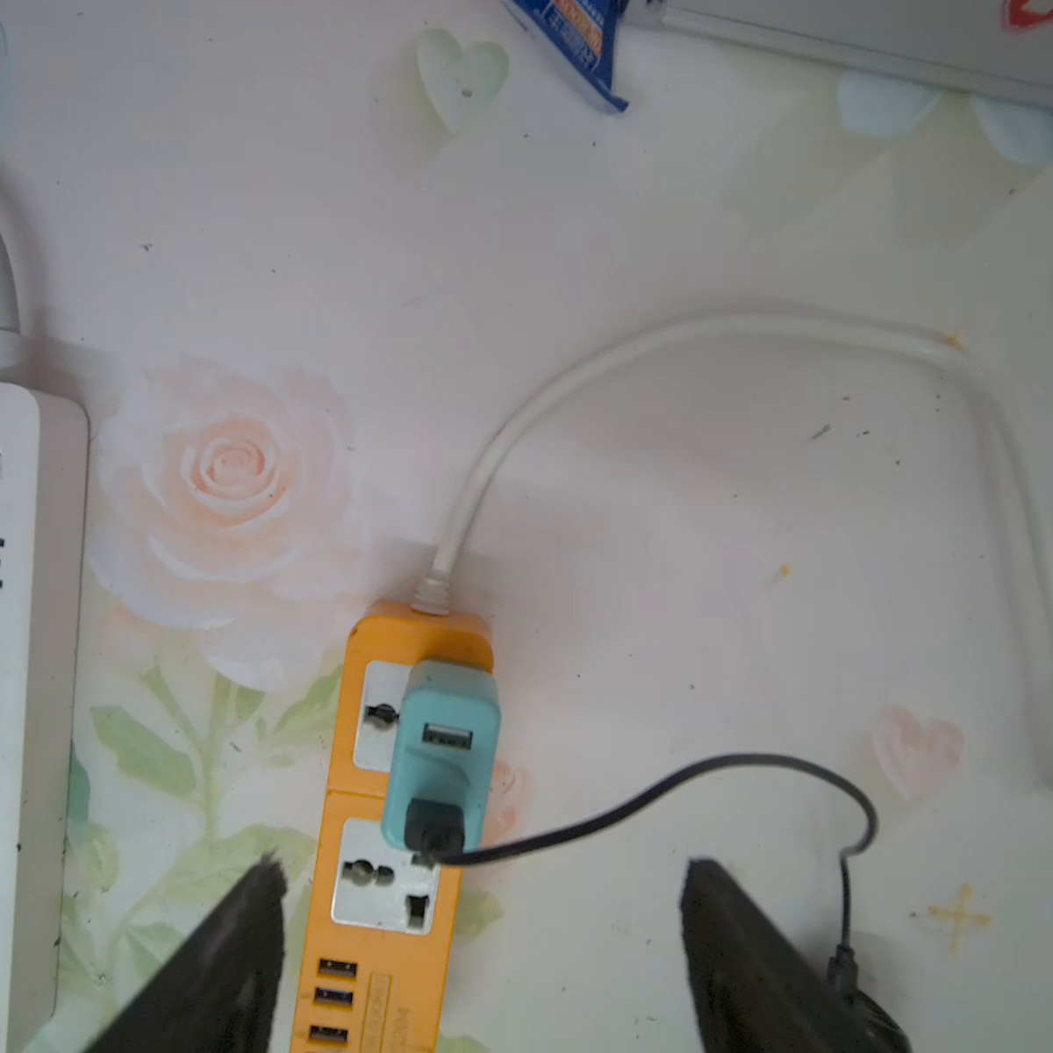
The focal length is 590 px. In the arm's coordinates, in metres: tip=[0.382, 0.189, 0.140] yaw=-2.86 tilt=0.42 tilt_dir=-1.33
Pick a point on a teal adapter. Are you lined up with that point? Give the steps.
Teal adapter: pixel (444, 748)
Where the gripper would land: (483, 753)
Gap right in the image ≈ -0.010 m
Gap up in the image ≈ 0.002 m
Image right, in the arm's axes = (cos(yaw), sin(yaw)) = (cos(-2.86), sin(-2.86)) = (-0.961, -0.278)
Image up, in the arm's axes = (-sin(yaw), cos(yaw)) = (0.278, -0.961)
Move = gap right * image right + gap up * image up = -0.010 * (-0.961, -0.278) + 0.002 * (0.278, -0.961) = (0.010, 0.001) m
Target = tip + move = (0.382, 0.189) + (0.010, 0.001) = (0.392, 0.190) m
Length of the move = sqrt(0.010^2 + 0.001^2) = 0.010 m
Lined up (within 0.02 m)? 0.010 < 0.02, so yes
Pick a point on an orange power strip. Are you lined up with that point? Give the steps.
Orange power strip: pixel (337, 804)
Where the gripper would land: (483, 753)
Gap right in the image ≈ -0.048 m
Gap up in the image ≈ -0.032 m
Image right, in the arm's axes = (cos(yaw), sin(yaw)) = (cos(-2.86), sin(-2.86)) = (-0.961, -0.278)
Image up, in the arm's axes = (-sin(yaw), cos(yaw)) = (0.278, -0.961)
Move = gap right * image right + gap up * image up = -0.048 * (-0.961, -0.278) + (-0.032) * (0.278, -0.961) = (0.037, 0.044) m
Target = tip + move = (0.382, 0.189) + (0.037, 0.044) = (0.419, 0.233) m
Length of the move = sqrt(0.037^2 + 0.044^2) = 0.057 m
Lined up (within 0.02 m)? 0.057 >= 0.02, so no
